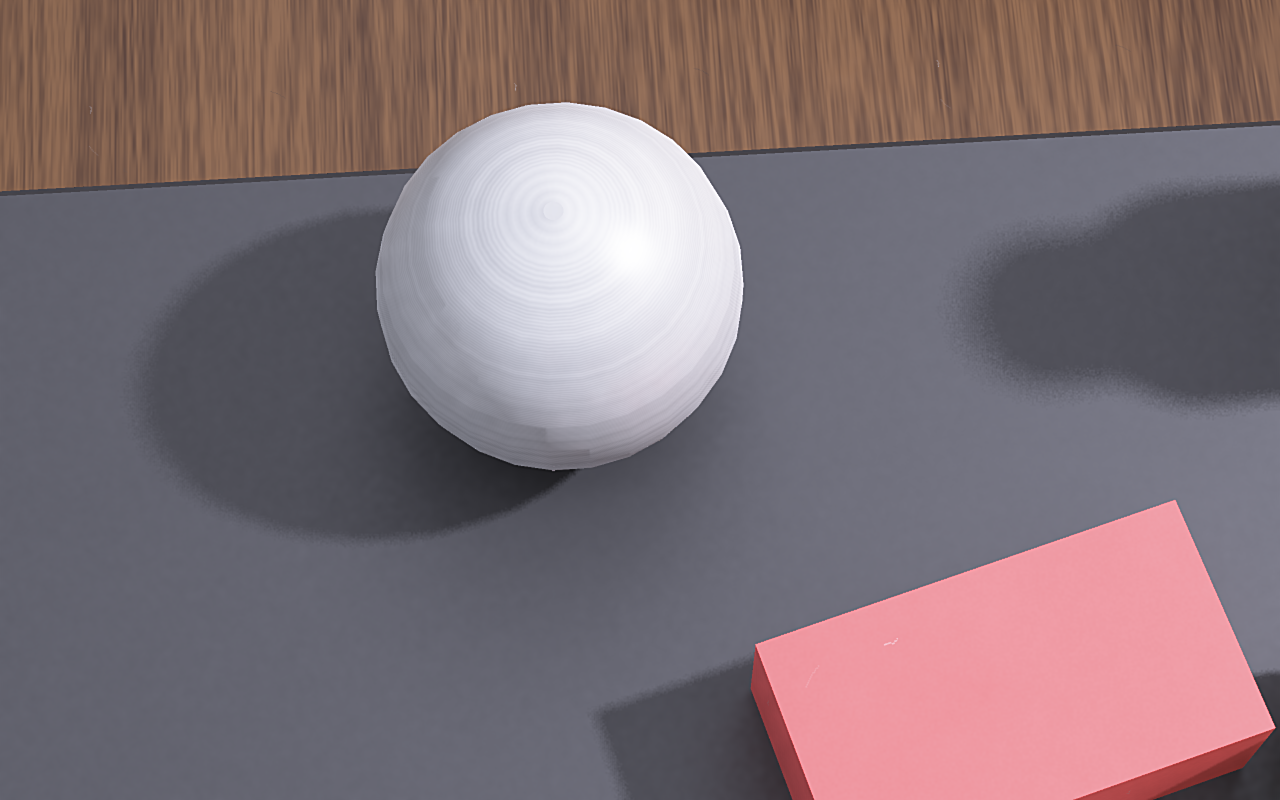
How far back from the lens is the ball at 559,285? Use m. around 0.492 metres
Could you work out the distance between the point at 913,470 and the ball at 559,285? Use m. around 0.092 metres
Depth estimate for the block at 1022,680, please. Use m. around 0.502 metres
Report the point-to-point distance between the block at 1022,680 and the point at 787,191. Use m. around 0.118 metres
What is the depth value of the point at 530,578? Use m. around 0.541 metres
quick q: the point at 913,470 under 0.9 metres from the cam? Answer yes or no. yes
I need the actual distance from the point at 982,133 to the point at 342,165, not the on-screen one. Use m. around 0.334 metres
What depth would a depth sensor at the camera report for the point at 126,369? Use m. around 0.556 metres
